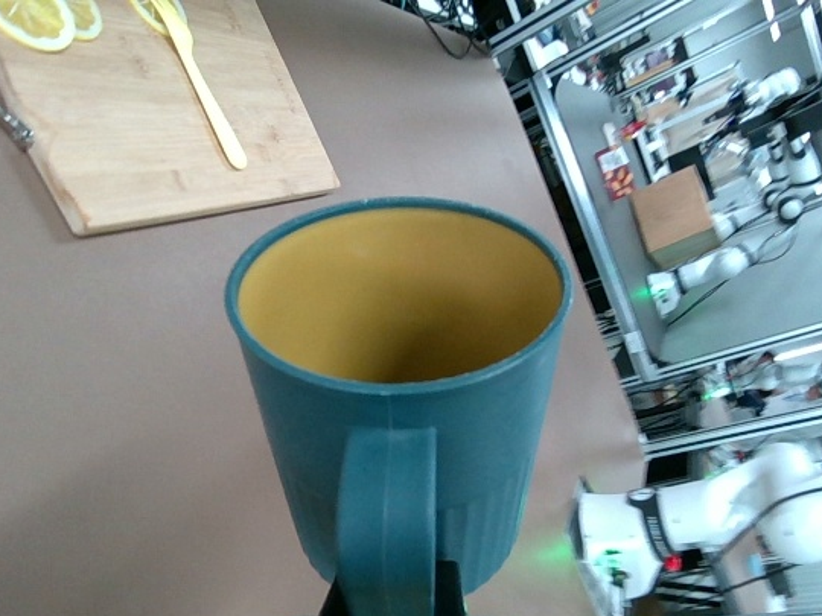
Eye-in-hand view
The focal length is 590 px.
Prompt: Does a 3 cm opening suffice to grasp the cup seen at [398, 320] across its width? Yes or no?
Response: No.

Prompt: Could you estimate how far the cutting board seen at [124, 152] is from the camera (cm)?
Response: Its depth is about 43.3 cm.

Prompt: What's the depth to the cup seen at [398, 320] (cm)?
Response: I'd say 17.6 cm.

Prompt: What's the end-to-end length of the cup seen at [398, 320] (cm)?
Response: Maybe 10.6 cm.

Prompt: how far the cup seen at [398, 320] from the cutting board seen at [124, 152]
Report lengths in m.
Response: The distance is about 0.368 m.

